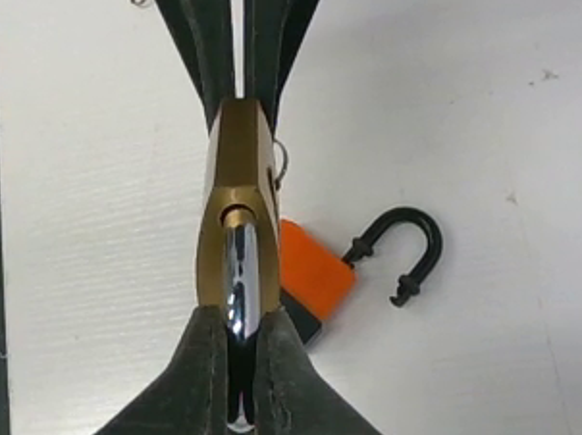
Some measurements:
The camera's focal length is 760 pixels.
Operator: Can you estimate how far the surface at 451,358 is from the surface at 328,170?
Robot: 0.100m
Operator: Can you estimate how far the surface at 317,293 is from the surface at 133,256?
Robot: 0.091m
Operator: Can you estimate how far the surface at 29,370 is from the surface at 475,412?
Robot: 0.197m
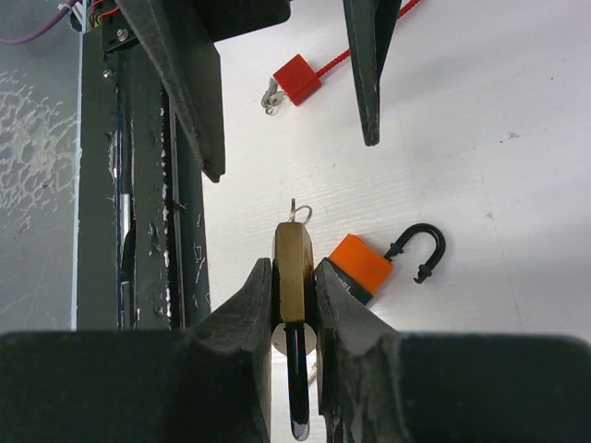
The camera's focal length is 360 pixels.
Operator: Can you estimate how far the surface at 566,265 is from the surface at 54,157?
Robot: 0.528m
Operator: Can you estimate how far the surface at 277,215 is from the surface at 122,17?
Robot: 0.329m
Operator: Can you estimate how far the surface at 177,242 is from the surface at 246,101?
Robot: 0.155m
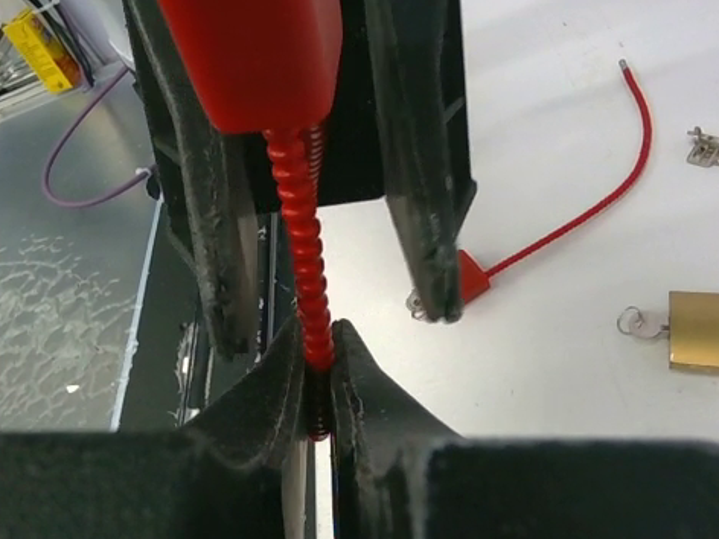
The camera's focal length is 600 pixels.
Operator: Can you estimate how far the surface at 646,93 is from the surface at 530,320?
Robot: 0.219m
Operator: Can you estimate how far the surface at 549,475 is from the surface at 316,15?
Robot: 0.062m
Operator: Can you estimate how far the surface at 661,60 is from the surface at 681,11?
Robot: 0.062m
